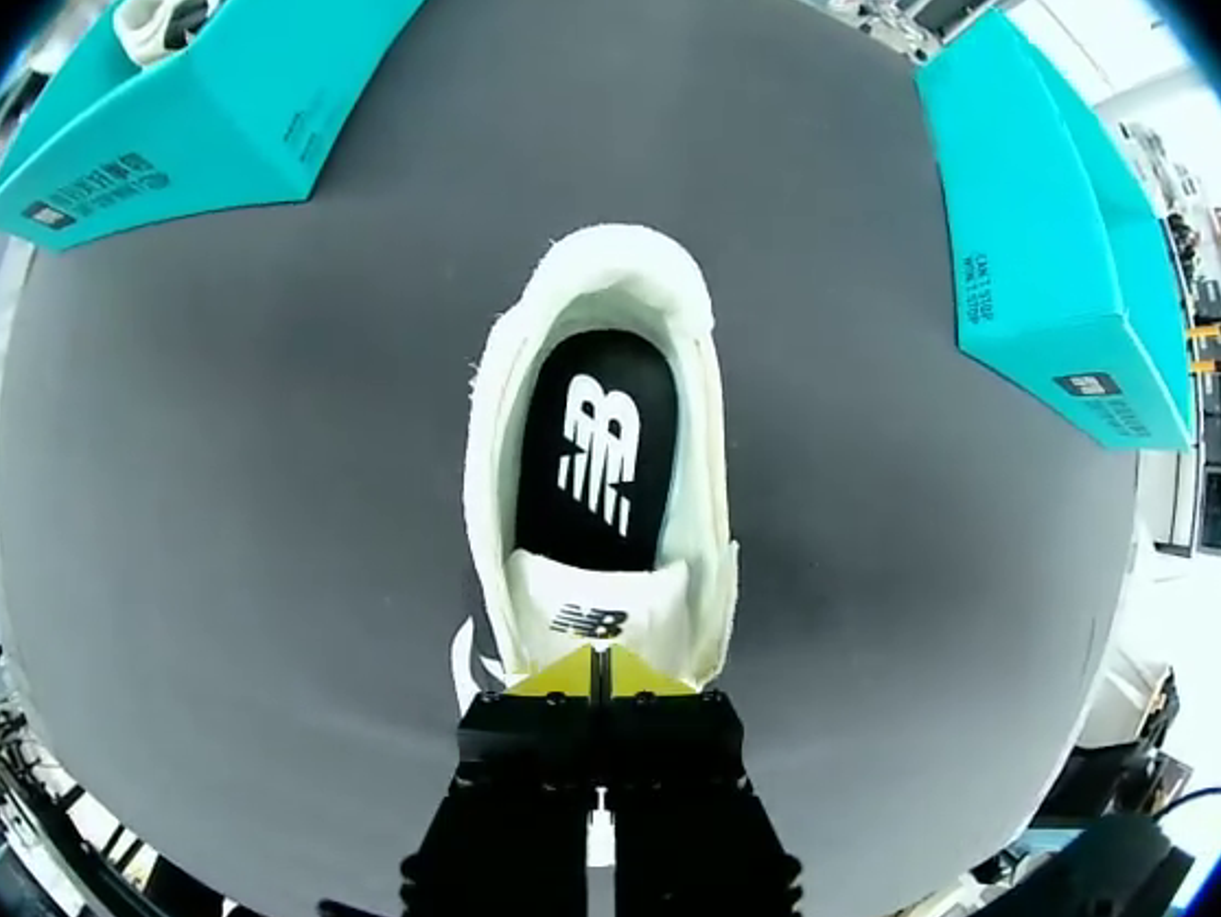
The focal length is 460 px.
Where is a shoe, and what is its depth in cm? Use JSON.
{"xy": [596, 497], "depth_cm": 17.5}
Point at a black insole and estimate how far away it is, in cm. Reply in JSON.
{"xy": [600, 425], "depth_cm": 17.3}
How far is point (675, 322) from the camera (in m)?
0.124
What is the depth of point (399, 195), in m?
0.193
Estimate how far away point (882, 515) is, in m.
0.239
